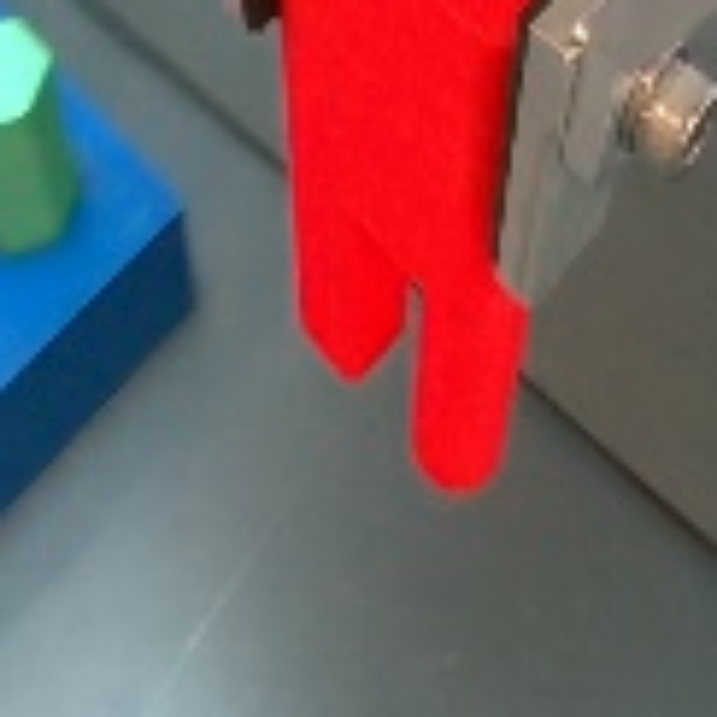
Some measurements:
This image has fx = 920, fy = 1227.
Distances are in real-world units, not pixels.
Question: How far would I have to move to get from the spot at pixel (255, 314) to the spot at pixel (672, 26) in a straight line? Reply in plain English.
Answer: Looks like 29.9 centimetres.

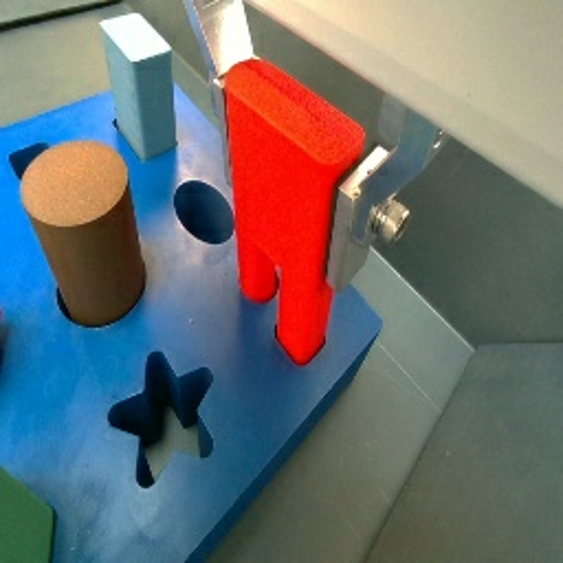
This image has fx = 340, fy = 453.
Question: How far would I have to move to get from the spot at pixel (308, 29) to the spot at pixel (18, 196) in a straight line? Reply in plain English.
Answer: Looks like 19.3 centimetres.

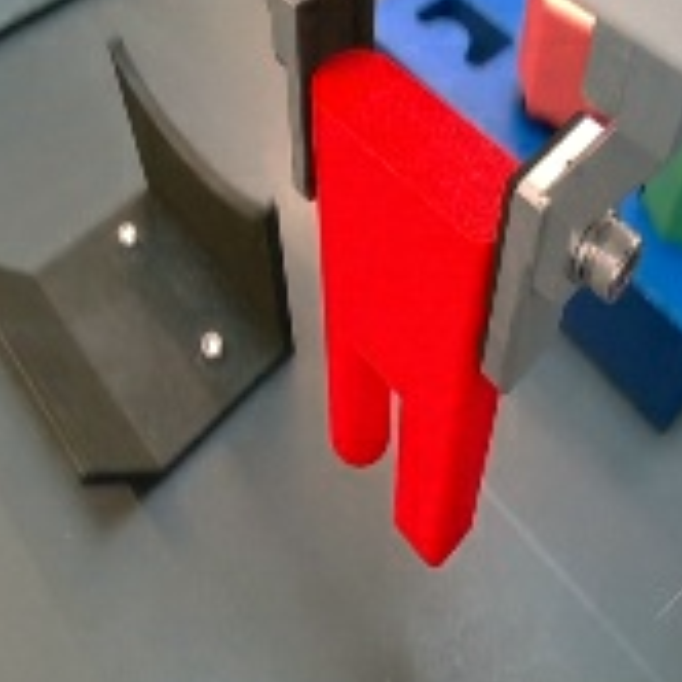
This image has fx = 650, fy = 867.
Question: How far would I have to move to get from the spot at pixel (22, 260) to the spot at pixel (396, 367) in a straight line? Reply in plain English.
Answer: Looks like 27.1 centimetres.

